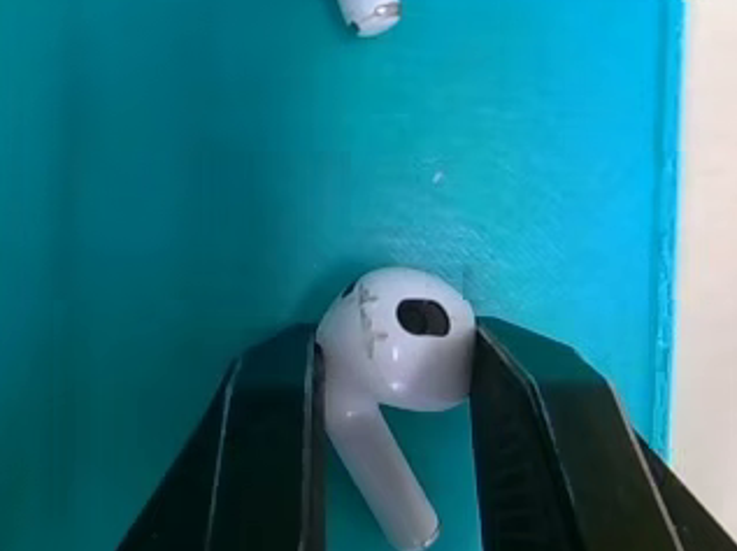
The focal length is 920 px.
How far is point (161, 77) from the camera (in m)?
0.10
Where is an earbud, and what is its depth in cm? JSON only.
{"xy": [389, 366], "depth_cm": 9.0}
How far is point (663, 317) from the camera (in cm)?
11.4
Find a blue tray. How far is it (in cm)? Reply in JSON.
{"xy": [166, 124], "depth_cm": 10.2}
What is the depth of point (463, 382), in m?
0.09
